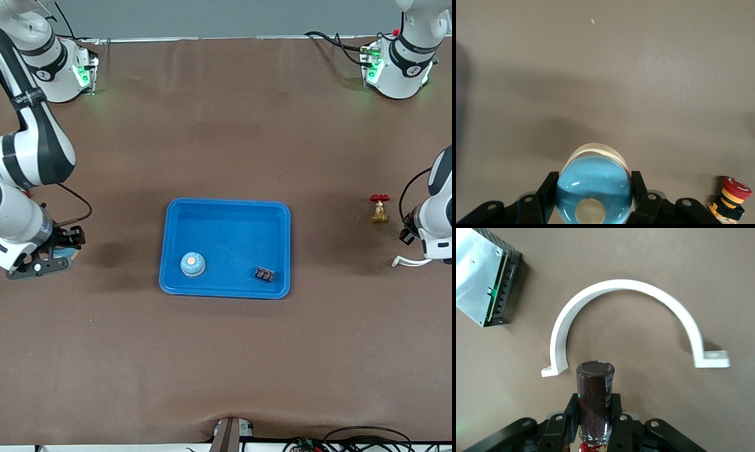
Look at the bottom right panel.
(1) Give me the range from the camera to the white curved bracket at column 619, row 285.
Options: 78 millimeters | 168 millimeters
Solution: 168 millimeters
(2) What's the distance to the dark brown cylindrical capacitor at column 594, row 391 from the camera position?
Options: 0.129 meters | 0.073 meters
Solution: 0.129 meters
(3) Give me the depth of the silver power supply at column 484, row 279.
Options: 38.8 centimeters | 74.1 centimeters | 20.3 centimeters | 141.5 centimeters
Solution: 20.3 centimeters
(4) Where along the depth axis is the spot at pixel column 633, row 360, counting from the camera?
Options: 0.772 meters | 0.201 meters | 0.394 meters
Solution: 0.201 meters
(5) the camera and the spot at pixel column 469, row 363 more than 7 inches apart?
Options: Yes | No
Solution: Yes
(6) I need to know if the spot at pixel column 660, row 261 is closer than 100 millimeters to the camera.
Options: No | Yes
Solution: No
